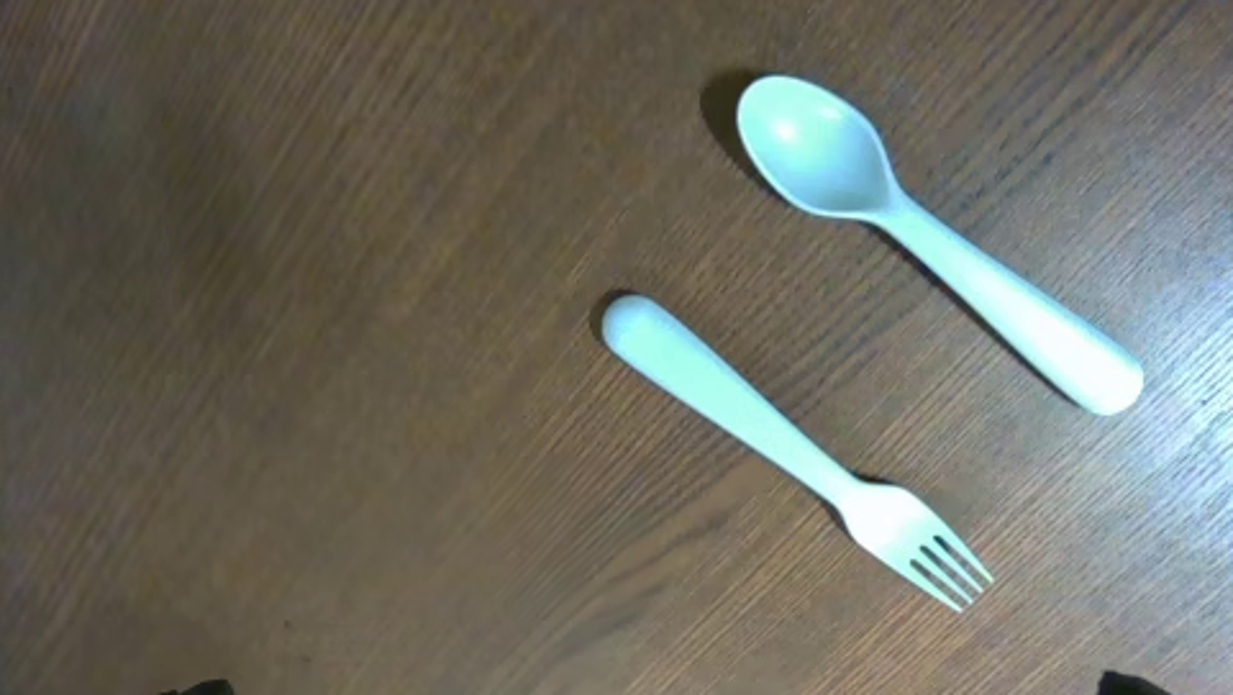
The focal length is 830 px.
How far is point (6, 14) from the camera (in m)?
0.280
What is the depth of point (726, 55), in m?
0.261
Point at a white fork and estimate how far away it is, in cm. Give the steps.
Location: (890, 519)
Edges: (605, 310), (980, 589)
Size in pixels = sqrt((980 - 605)**2 + (589 - 310)**2) = 467 px
Actual size ~ 16.7 cm
Depth = focal length * actual size / size in pixels = 830 * 16.7 / 467 = 29.7 cm
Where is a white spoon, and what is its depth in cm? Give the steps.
Location: (811, 139)
Edges: (750, 91), (1111, 413)
Size in pixels = sqrt((1111 - 750)**2 + (413 - 91)**2) = 484 px
Actual size ~ 15.7 cm
Depth = focal length * actual size / size in pixels = 830 * 15.7 / 484 = 26.9 cm
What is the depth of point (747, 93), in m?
0.252
